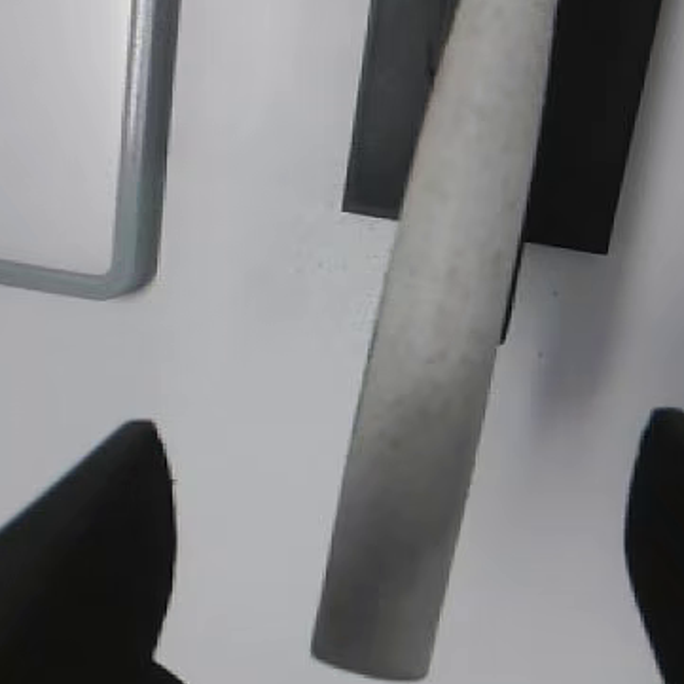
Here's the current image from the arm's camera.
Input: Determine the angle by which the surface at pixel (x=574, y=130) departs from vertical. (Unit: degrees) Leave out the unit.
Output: 86
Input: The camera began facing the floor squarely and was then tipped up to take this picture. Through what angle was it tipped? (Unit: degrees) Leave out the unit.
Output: 20
